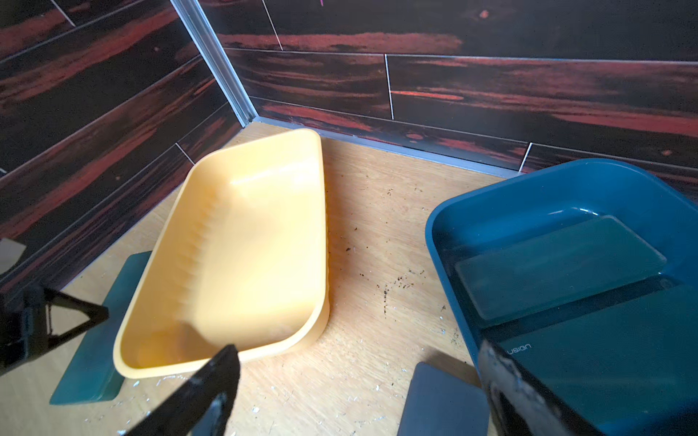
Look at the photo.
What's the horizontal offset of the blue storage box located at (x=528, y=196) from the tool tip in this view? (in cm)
Right by 20.5 centimetres
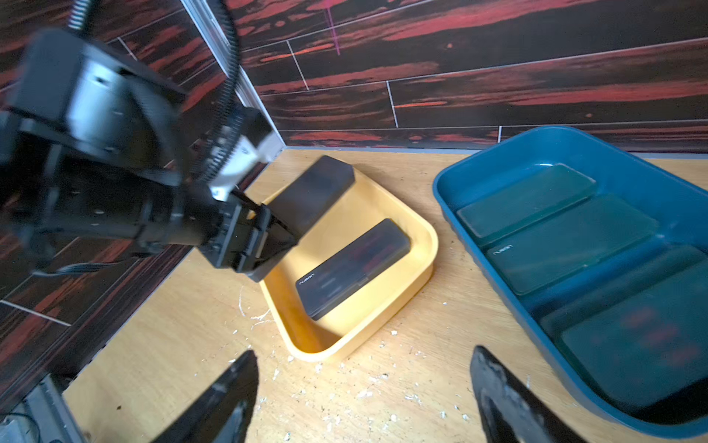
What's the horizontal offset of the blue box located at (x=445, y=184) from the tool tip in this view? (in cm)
Right by 14.2 centimetres
